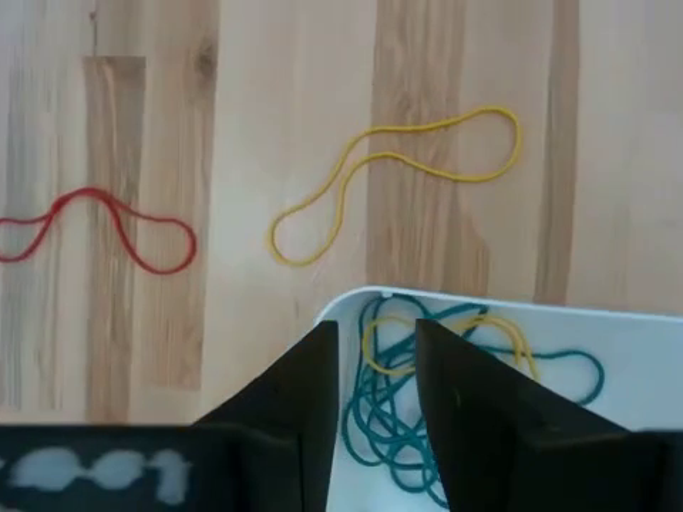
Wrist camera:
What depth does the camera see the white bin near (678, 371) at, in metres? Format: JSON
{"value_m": 0.227}

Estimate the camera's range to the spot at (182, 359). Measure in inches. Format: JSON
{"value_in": 10.4}

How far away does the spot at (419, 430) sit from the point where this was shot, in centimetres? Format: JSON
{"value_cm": 24.2}

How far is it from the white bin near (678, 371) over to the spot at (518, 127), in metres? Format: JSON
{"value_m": 0.146}

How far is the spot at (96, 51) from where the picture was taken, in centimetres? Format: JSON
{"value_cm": 26.8}

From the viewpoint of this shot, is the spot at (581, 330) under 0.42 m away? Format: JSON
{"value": true}

